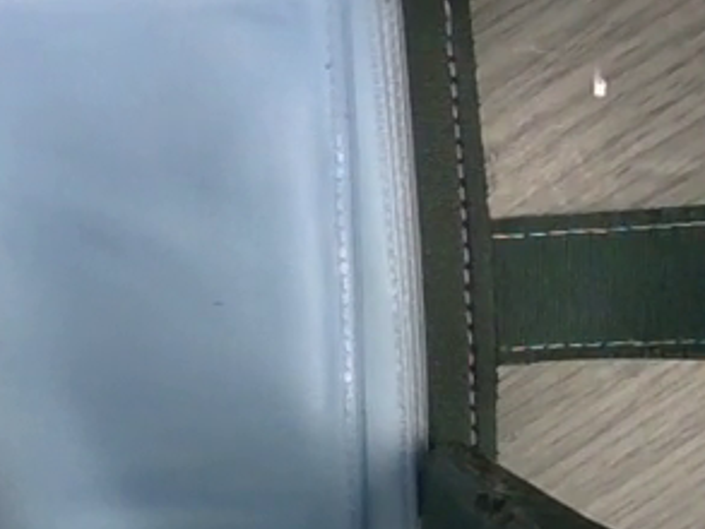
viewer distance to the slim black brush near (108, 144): not visible
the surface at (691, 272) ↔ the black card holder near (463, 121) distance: 4.1cm
